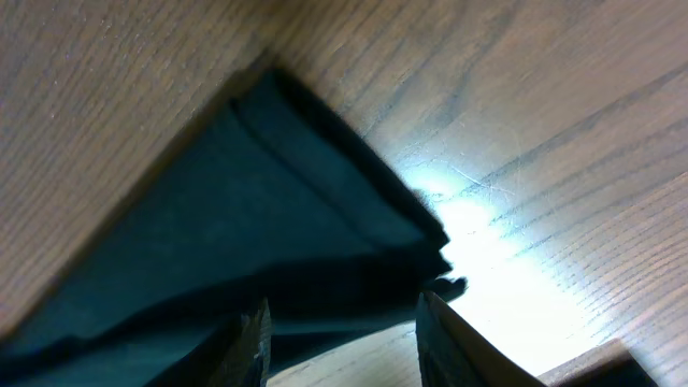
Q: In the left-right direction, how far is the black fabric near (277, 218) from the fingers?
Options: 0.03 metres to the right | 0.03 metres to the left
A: 0.03 metres to the left
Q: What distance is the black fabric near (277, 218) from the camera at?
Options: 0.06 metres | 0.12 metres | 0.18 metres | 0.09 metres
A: 0.18 metres
